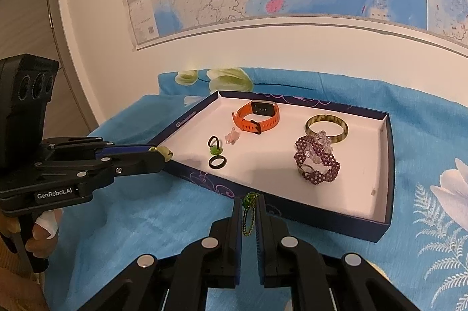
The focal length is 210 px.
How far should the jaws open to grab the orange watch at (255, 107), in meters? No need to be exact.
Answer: The orange watch at (255, 107): about 0.07 m.
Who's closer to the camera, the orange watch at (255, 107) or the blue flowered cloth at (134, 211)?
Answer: The blue flowered cloth is in front.
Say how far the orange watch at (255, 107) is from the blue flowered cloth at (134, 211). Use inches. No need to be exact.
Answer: Looks like 9 in.
